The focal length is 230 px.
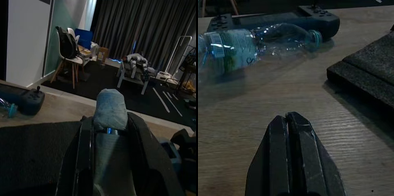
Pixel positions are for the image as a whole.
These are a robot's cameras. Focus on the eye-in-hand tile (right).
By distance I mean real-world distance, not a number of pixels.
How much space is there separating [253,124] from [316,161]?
17.1 cm

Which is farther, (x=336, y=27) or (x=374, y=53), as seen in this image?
(x=336, y=27)

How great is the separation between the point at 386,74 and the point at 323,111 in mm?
80

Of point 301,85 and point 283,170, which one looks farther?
point 301,85

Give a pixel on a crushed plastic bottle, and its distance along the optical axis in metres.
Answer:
(240, 50), 0.273 metres

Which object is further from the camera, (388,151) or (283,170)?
(388,151)

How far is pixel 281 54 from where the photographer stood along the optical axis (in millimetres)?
338

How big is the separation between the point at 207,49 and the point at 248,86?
2.61 inches

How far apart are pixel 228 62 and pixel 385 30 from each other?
0.921ft

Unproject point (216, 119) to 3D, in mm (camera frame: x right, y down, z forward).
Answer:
(-83, 23, 240)

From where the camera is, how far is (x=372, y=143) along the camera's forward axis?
225 millimetres

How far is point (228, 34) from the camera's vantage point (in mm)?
271

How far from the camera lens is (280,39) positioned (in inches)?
13.05

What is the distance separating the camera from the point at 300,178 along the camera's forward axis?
7.2 cm

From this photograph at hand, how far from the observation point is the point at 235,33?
0.276 metres

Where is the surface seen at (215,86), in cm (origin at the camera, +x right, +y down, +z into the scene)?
(-10.0, -1.5, 28.4)

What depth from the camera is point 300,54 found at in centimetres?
34.7

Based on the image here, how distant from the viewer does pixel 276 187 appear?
0.067 meters
